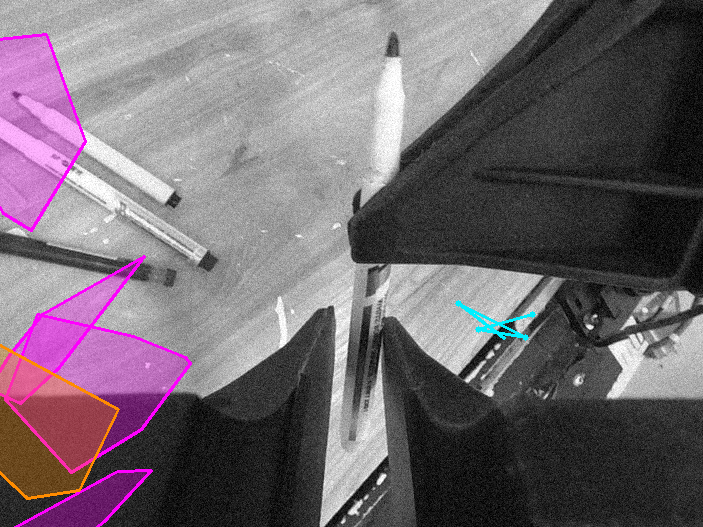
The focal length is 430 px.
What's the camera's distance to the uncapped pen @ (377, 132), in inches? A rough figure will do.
~4 inches
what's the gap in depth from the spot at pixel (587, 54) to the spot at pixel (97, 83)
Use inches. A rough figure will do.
~5 inches
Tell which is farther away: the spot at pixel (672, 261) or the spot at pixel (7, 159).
The spot at pixel (7, 159)
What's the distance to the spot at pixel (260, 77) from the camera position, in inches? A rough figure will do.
~10 inches
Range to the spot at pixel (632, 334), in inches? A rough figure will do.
~15 inches
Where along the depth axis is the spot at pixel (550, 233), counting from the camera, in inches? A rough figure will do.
~4 inches
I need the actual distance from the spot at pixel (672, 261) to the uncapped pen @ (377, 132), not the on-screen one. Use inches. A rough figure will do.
~3 inches
